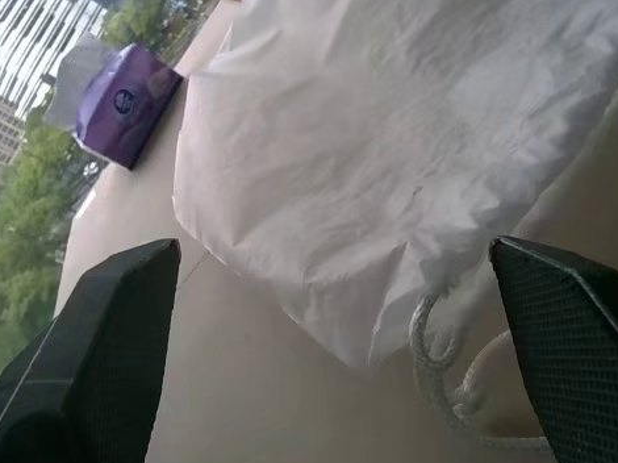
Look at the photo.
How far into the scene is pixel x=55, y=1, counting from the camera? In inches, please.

About 40.6 inches.

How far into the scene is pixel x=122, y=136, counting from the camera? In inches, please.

About 20.7 inches.

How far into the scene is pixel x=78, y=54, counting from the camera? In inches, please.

About 21.2 inches.

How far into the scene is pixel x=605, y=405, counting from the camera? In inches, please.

About 2.7 inches.

